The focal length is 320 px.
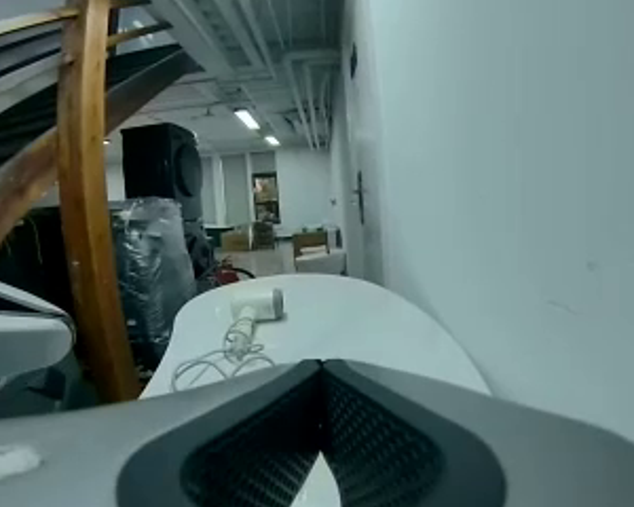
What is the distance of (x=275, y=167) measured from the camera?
4.061 m

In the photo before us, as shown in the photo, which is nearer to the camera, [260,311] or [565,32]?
[565,32]

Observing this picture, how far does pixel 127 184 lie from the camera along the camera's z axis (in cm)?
229.9

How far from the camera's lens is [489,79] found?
333mm

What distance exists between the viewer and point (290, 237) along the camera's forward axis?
4.292m

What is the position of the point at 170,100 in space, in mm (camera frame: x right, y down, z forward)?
(-1669, -1678, 3180)

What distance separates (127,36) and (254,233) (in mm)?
2962

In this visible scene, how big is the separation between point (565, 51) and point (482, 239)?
0.886 ft

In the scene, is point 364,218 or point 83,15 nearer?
point 83,15

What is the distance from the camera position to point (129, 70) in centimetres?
196.7

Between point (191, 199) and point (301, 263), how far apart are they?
1.655 metres

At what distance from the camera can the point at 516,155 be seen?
309 millimetres

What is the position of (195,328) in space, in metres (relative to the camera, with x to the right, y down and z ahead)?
(-0.274, 0.173, 0.708)

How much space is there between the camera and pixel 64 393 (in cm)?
89.6

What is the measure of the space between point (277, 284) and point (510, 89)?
32.25 inches

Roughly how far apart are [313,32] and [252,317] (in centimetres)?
230.3

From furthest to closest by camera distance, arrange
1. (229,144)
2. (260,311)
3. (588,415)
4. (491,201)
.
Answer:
1. (229,144)
2. (260,311)
3. (491,201)
4. (588,415)

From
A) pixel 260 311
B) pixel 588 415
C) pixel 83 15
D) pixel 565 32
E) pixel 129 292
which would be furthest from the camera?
pixel 129 292

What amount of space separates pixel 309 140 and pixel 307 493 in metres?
3.856

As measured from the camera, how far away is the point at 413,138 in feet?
2.256

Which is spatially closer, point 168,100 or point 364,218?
point 364,218

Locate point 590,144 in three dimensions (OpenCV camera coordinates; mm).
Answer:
(220, -81, 199)

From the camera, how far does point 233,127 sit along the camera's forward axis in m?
3.598
